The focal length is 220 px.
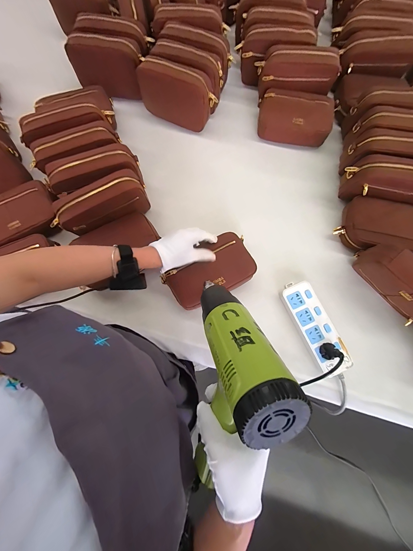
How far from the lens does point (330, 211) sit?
564 mm

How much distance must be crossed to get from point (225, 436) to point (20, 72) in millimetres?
1377

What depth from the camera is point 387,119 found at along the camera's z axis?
467 mm

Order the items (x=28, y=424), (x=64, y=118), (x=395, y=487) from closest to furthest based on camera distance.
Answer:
(x=28, y=424) → (x=64, y=118) → (x=395, y=487)

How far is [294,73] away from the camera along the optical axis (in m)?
0.53

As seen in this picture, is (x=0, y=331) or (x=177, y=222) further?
(x=177, y=222)

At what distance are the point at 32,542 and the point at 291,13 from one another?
0.96 meters

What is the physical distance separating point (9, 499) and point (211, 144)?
701 millimetres

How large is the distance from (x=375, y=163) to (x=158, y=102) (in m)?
0.55

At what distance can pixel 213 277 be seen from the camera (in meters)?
0.47

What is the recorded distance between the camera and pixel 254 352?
226mm

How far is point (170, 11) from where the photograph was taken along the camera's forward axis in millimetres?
551

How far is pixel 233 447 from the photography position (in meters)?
0.24

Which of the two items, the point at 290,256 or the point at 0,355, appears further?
the point at 290,256

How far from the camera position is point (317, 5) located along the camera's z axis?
1.879 feet

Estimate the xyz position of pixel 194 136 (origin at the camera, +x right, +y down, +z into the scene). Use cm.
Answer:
(-3.3, -39.4, 60.7)

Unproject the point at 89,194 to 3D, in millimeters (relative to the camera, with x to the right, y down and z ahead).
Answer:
(-242, -168, 452)

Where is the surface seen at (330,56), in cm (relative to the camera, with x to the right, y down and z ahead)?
(30.2, -53.3, 51.2)

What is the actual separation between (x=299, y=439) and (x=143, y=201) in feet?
4.77

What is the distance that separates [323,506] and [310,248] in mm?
1660

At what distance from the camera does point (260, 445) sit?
202 millimetres

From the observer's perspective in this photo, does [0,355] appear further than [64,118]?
No

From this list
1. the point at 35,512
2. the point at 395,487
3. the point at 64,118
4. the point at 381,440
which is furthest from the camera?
the point at 381,440
